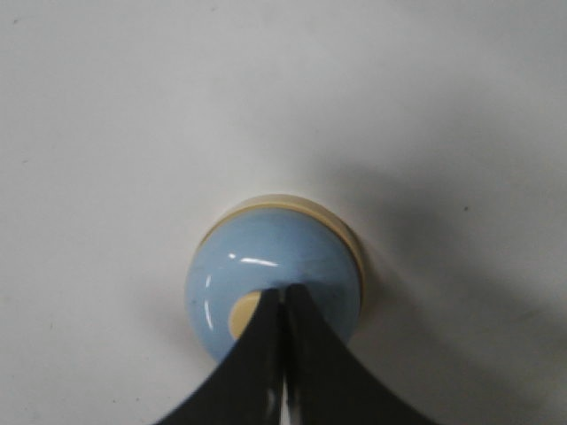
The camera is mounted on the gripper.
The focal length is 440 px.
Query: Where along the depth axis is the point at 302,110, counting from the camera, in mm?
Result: approx. 155 mm
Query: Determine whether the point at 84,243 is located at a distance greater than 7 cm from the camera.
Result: yep
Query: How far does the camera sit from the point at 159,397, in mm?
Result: approx. 179 mm
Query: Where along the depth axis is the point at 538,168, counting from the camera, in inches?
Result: approx. 5.8 in
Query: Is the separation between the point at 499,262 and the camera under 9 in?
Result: yep
